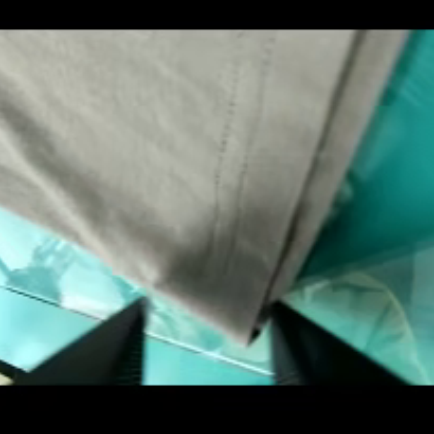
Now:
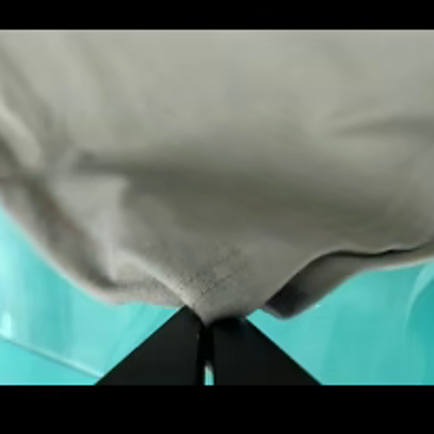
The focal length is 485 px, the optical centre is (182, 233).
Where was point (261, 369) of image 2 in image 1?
on the gripper
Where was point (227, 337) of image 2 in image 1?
on the gripper
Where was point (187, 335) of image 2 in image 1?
on the gripper
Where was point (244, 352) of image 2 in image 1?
on the gripper
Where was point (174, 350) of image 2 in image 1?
on the gripper
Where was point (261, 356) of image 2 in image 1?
on the gripper
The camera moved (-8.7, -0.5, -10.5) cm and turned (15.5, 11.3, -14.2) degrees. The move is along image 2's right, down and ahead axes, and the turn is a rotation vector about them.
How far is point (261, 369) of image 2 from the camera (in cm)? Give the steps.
In image 1: it moves with the camera, so can't triangulate
Depth ≈ 13.2 cm
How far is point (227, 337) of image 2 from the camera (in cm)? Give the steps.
In image 1: it moves with the camera, so can't triangulate
Depth ≈ 15.5 cm
